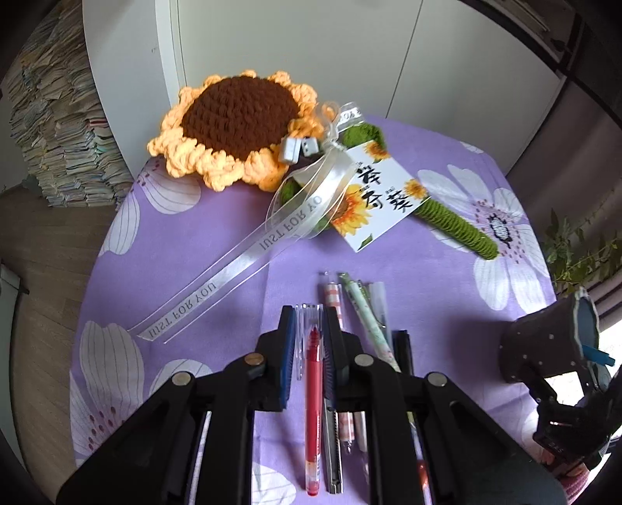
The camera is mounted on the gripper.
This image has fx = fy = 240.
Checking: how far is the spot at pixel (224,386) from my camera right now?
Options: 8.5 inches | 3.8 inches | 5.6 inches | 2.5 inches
2.5 inches
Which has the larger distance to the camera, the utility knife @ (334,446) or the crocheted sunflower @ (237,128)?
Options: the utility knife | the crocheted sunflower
the crocheted sunflower
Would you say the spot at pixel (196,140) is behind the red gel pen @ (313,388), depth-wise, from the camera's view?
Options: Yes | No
Yes
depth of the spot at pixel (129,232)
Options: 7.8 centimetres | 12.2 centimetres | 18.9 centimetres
18.9 centimetres
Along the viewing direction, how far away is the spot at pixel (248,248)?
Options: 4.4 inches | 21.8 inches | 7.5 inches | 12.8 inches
7.5 inches
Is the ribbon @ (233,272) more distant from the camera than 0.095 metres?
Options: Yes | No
Yes
